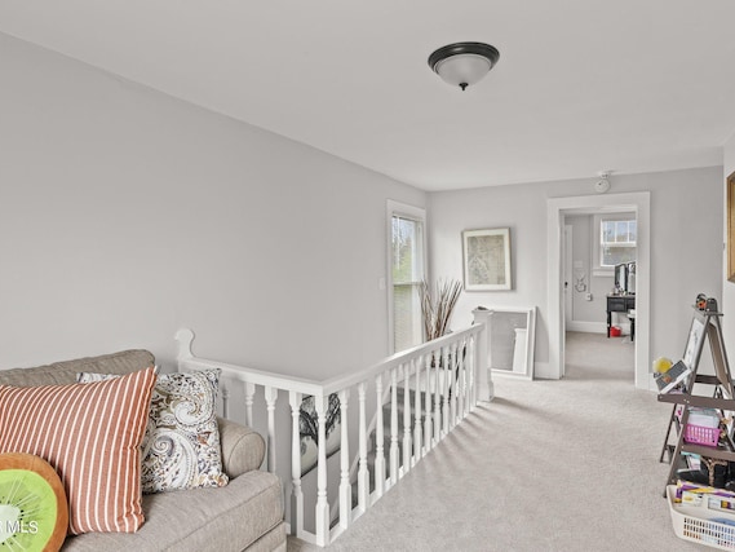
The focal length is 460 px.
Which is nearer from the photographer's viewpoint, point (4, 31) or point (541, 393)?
point (4, 31)

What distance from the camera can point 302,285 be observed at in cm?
347

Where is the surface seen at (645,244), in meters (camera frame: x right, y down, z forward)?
(2.80, -0.31, 4.51)

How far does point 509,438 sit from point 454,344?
0.79 meters

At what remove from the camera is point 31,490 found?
135 centimetres

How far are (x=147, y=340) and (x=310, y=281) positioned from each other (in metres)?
1.38

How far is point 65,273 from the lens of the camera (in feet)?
6.76

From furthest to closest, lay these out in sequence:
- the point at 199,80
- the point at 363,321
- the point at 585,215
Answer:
the point at 585,215
the point at 363,321
the point at 199,80

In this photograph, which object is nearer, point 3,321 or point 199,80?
point 3,321

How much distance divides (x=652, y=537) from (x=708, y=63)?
2.24m

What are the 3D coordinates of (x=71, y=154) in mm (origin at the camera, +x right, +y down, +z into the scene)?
(-1313, -540, 2082)

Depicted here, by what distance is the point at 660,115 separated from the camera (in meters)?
2.80

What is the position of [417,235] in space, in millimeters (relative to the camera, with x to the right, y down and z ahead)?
(620, -489, 5555)

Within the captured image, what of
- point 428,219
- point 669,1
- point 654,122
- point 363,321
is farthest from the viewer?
point 428,219

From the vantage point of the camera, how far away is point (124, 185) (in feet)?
7.50

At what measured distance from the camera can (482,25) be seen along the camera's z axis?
1.75 metres

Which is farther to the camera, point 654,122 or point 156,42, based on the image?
point 654,122

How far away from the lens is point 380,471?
2563 mm

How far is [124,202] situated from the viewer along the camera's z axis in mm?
2285

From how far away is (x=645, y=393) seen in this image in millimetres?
4354

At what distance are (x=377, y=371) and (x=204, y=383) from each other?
90 cm

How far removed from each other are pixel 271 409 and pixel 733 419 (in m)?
2.42

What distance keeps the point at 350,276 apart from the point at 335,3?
2642 millimetres
